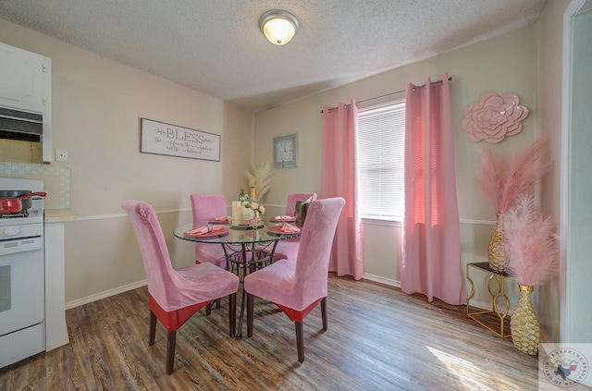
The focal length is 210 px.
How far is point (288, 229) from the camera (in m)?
1.798
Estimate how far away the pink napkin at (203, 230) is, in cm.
165.1
